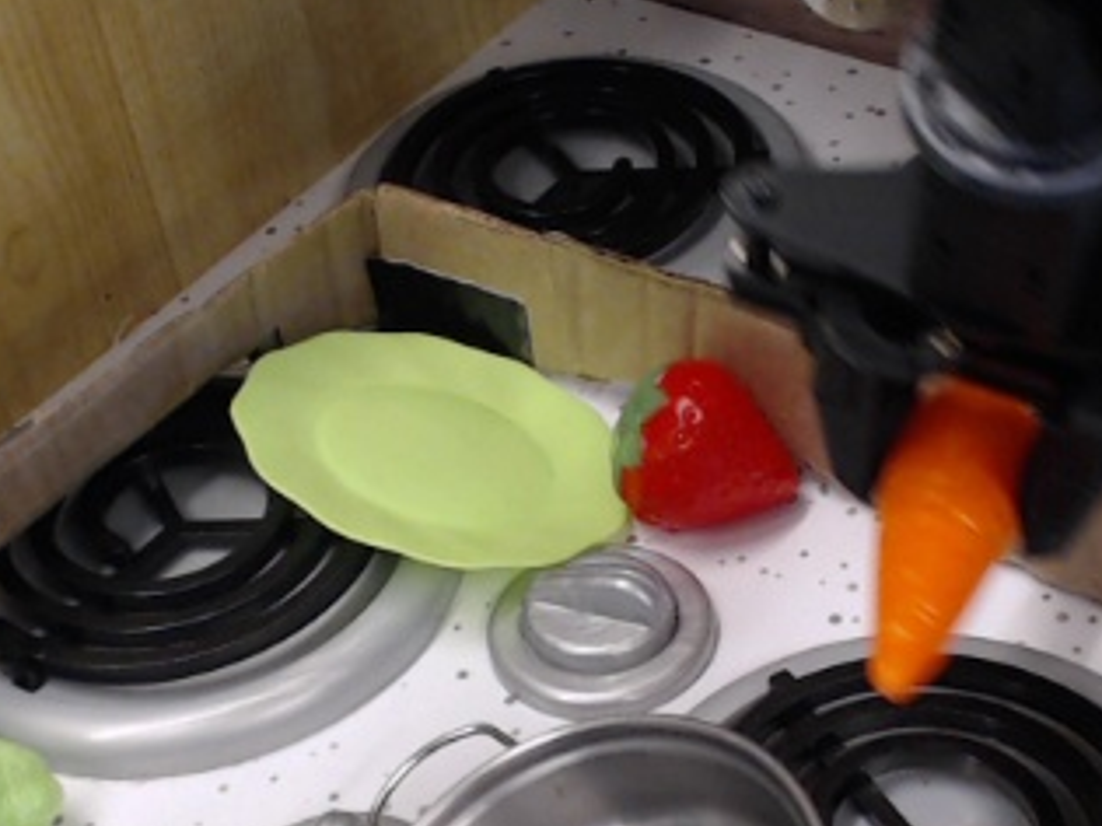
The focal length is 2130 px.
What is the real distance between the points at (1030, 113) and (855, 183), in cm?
6.8
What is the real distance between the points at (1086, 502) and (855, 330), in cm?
5.3
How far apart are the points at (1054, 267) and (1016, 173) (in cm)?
2.8
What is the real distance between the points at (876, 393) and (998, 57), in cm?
9.0
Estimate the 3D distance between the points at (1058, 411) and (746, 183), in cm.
6.8
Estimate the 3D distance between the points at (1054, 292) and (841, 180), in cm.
5.0
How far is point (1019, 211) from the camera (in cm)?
33.7
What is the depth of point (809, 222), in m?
0.374
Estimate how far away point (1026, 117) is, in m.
0.315
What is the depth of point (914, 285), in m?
0.363
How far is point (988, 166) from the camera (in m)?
0.321
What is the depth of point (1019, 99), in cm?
31.4
